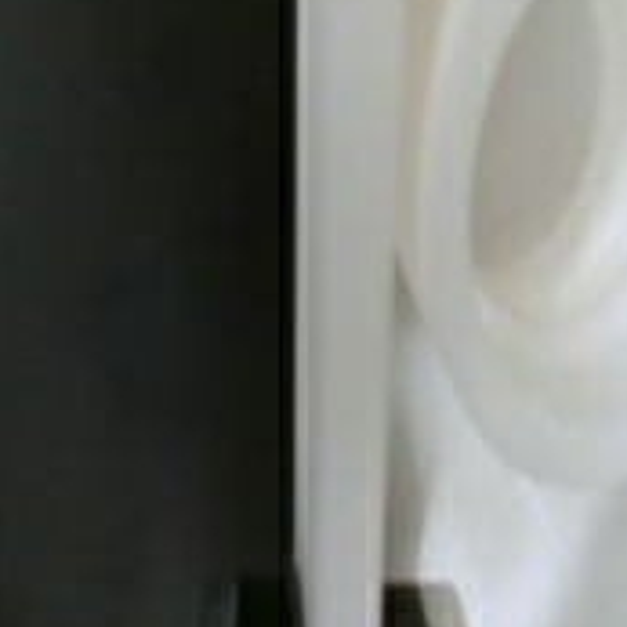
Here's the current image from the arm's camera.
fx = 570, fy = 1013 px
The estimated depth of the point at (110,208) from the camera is 4.4 inches.
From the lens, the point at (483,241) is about 4.7 inches away.
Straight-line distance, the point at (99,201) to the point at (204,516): 1.7 inches.
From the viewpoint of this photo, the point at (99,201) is 4.4 inches away.
